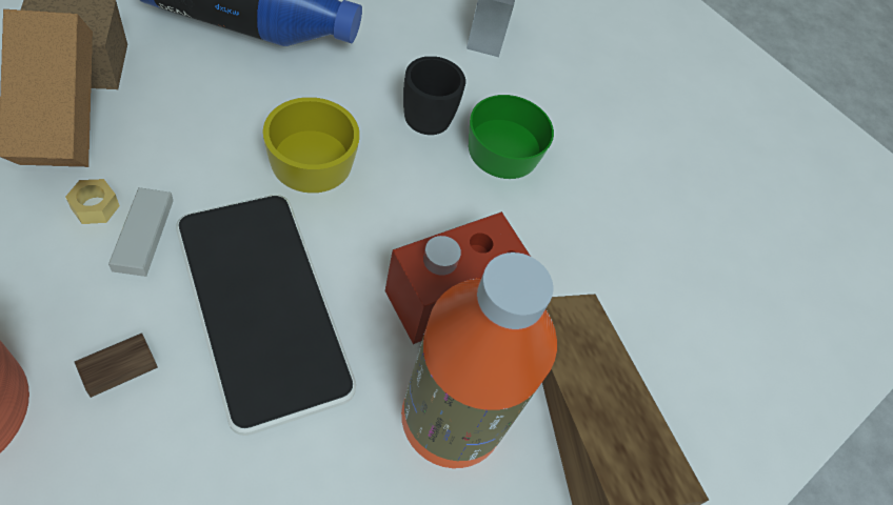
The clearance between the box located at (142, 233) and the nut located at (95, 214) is 11mm.
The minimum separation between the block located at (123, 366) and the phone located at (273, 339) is 29mm.
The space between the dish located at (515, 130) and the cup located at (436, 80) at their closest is 11mm.
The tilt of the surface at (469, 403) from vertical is 1°.
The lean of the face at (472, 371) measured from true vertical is 30°.
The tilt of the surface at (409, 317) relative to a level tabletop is 90°.
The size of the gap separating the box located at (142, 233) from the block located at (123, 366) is 44mm.
